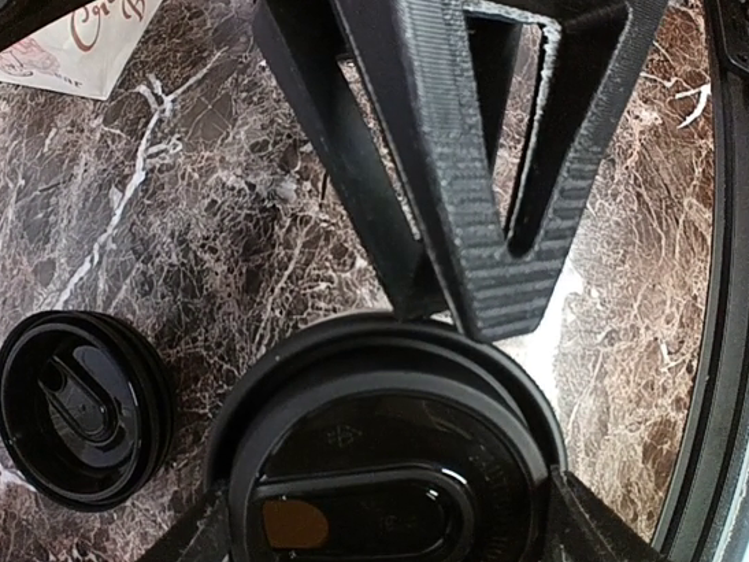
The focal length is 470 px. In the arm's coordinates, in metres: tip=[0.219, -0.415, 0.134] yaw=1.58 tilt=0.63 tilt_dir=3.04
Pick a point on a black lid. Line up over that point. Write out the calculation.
Black lid: at (82, 395)
Spot straight below the gripper: (397, 503)
Offset right in the image ≈ -0.133 m
Offset up in the image ≈ 0.009 m
Image right, in the arm's axes = (cos(yaw), sin(yaw)) = (cos(1.58), sin(1.58)) = (-0.009, 1.000)
Image up, in the arm's axes = (-sin(yaw), cos(yaw)) = (-1.000, -0.009)
Move = offset right × image right + offset up × image up = -0.133 × (-0.009, 1.000) + 0.009 × (-1.000, -0.009) = (-0.008, -0.133) m
Target = tip + move = (0.219, -0.415) + (-0.008, -0.133) = (0.211, -0.548) m
Distance to move = √((-0.008)² + (-0.133)²) = 0.133 m
Lined up before the move (within 0.02 m)? 0.133 ≥ 0.02, so no
